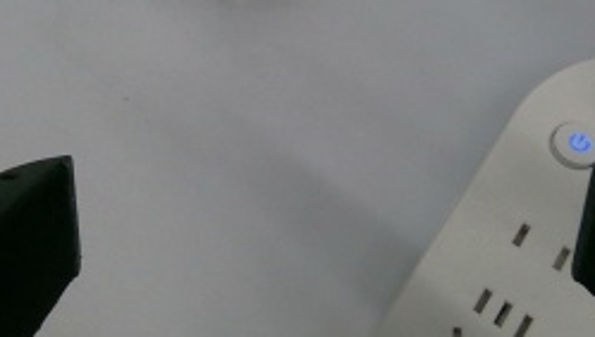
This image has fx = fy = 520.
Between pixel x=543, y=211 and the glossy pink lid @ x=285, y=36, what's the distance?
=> This photo doesn't show any glossy pink lid.
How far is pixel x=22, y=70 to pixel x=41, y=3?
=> A straight line from pixel x=22, y=70 to pixel x=41, y=3 would be 40 mm long.
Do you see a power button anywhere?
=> Yep
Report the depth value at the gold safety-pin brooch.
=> I can't answer that: there isn't a gold safety-pin brooch in the photo.
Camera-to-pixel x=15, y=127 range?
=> From the viewpoint of this photo, pixel x=15, y=127 is 232 mm away.
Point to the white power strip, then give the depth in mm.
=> x=531, y=302, 156 mm
